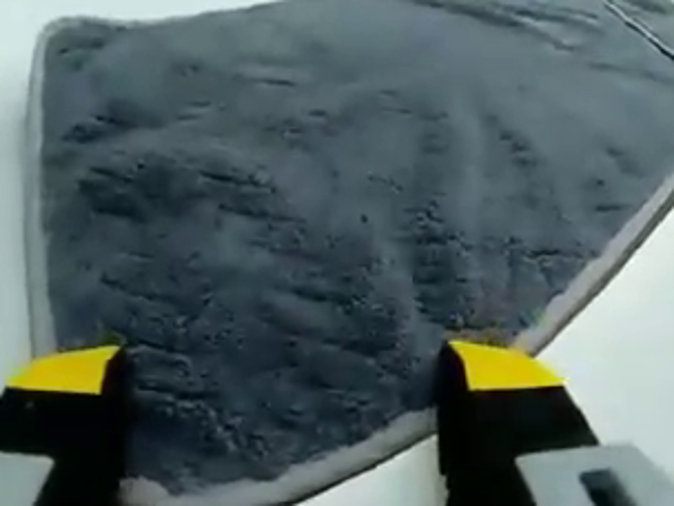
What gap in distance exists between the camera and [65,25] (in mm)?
255

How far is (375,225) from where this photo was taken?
0.165 metres

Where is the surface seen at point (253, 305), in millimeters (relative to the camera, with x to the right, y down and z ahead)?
(-25, 16, 140)

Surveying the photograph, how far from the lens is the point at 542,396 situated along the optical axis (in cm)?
9.5

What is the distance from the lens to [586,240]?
16.6 cm

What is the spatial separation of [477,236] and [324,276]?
0.190 feet

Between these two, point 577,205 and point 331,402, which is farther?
point 577,205

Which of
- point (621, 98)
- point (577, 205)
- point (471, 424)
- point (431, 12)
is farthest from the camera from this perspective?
point (431, 12)

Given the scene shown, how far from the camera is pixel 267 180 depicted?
17.5cm

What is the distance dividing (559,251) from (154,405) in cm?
14.4

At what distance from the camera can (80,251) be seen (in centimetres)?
14.5

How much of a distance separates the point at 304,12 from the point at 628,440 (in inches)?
13.72

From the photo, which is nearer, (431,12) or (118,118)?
(118,118)

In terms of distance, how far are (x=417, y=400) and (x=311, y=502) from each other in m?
0.040

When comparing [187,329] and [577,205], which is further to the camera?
[577,205]

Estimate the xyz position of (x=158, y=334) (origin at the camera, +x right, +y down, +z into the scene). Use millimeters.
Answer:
(-51, 25, 130)

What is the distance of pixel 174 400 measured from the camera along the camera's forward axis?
0.383ft

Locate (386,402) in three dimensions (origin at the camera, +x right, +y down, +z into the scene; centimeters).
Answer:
(1.4, 4.1, 12.3)

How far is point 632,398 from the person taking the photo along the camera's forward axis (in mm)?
125

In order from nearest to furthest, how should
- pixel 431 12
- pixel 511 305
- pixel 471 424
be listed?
pixel 471 424, pixel 511 305, pixel 431 12

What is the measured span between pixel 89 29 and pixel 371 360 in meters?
0.288

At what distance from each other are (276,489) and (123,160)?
0.139 meters

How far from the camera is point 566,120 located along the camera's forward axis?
0.227m
